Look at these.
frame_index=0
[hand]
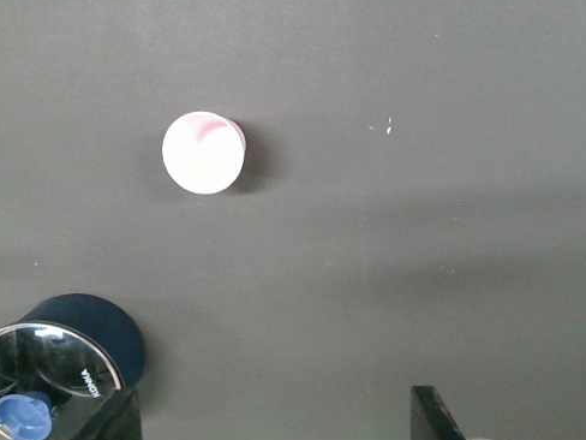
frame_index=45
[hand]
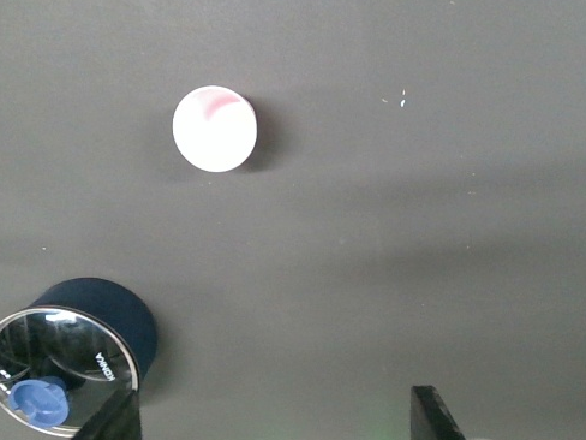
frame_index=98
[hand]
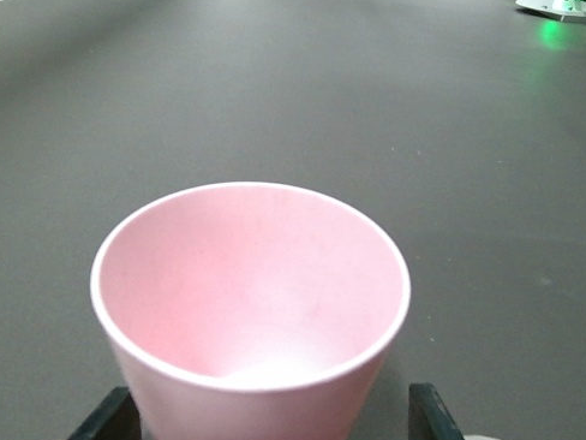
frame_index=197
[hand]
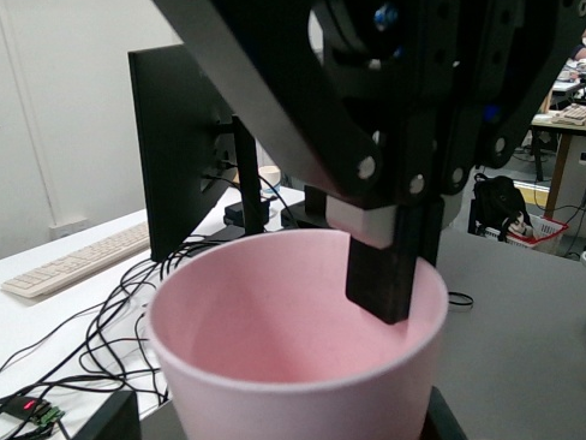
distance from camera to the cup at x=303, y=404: 9.3 cm
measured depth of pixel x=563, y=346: 73.5 cm
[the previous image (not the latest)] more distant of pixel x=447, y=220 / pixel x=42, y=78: pixel x=42, y=78
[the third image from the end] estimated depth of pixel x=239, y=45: 47.9 cm
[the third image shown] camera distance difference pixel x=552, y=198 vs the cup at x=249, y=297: 16.7 cm
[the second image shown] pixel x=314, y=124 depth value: 49.9 cm
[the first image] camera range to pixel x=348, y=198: 52.4 cm
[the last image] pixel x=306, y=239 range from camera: 16.2 cm
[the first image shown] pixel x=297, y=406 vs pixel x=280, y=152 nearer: pixel x=280, y=152
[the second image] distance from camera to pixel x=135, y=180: 52.8 cm
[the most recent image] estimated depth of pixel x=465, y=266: 99.3 cm
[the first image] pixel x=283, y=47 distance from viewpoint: 48.5 cm
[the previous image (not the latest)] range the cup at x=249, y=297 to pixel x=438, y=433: 7.2 cm
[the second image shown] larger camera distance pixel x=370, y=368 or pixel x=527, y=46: pixel x=370, y=368
